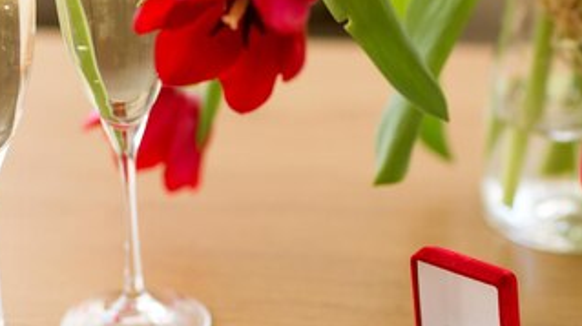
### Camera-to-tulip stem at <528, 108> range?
1.41 m

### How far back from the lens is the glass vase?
1.41 m

